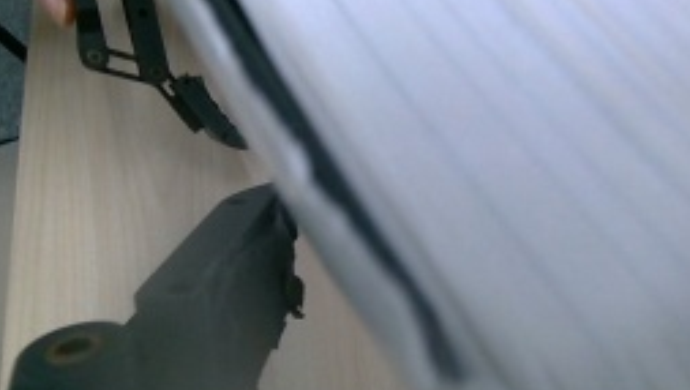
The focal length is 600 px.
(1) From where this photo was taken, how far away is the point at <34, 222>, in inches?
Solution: about 11.6 inches
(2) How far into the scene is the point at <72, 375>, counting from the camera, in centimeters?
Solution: about 6.4 centimeters
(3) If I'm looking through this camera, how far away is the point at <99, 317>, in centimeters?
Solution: about 26.4 centimeters
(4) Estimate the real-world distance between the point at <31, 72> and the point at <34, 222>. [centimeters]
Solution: about 9.7 centimeters
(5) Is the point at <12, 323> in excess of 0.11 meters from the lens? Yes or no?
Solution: yes
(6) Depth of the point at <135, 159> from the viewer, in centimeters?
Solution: about 30.0 centimeters
